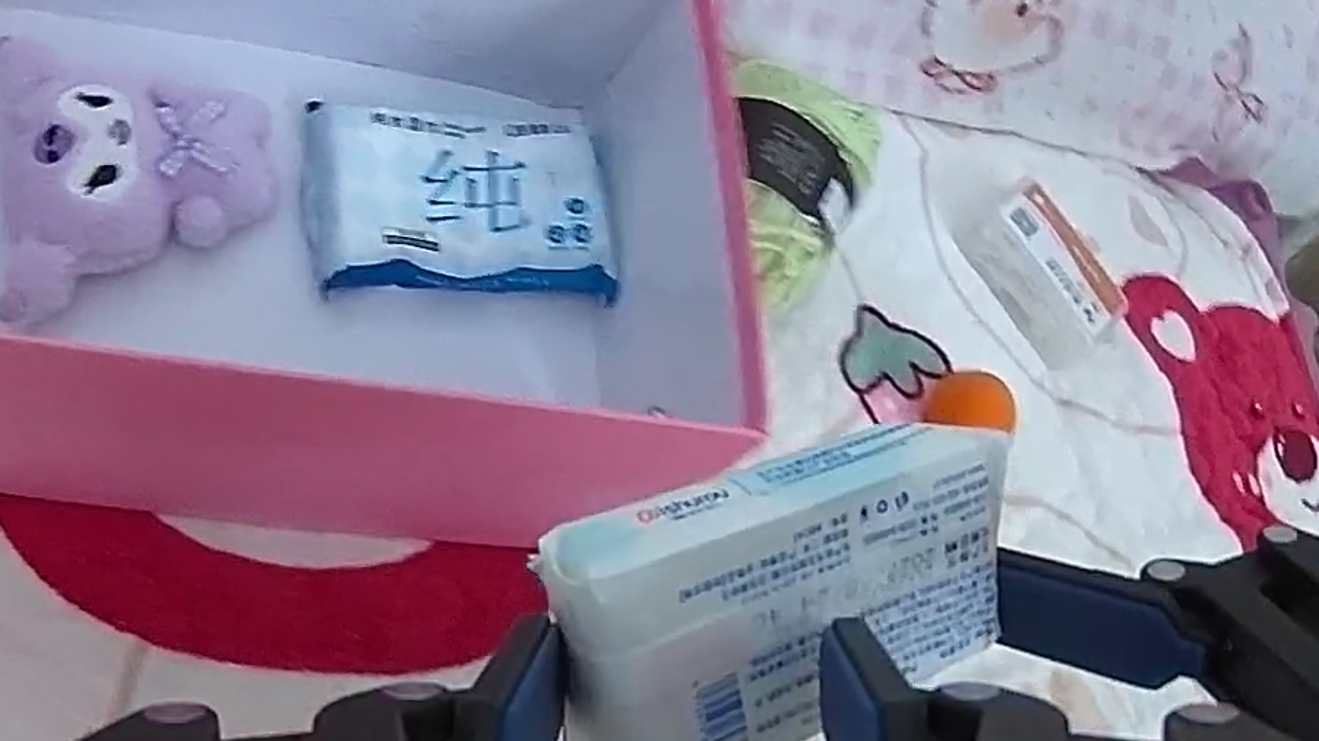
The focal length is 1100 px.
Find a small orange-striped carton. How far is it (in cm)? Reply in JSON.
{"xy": [1059, 241], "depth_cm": 54.3}
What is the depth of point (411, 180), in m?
0.394
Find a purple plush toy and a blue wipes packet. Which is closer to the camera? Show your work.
Purple plush toy: at (130, 183), depth: about 32.3 cm
Blue wipes packet: at (459, 200), depth: about 40.4 cm
Depths: 32.3 < 40.4
Closer: purple plush toy
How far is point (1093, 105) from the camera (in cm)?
61.4
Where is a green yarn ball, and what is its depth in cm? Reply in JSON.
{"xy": [803, 176], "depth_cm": 42.0}
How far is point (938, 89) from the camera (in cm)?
56.9
